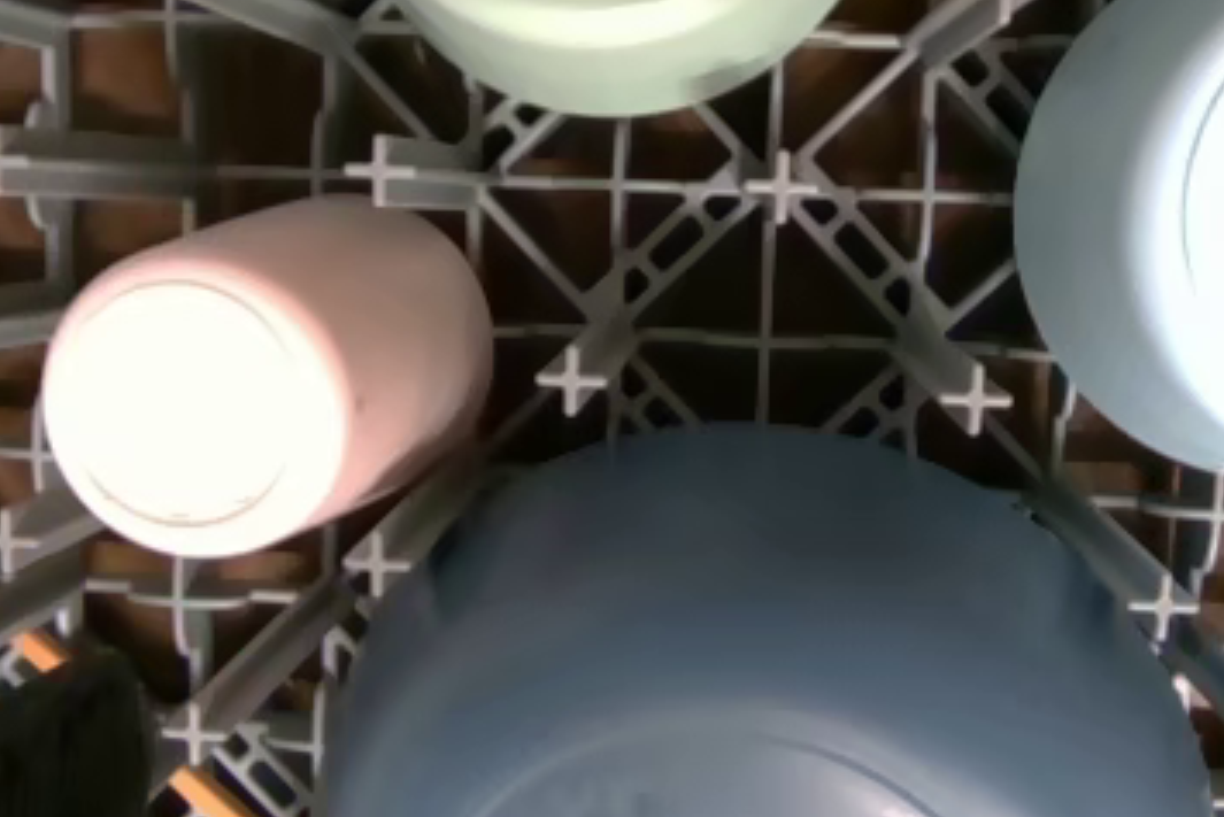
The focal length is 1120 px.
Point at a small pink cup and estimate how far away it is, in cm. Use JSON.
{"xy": [267, 367], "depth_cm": 19.5}
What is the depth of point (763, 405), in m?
0.289
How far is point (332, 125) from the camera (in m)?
0.284
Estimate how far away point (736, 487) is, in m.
0.224
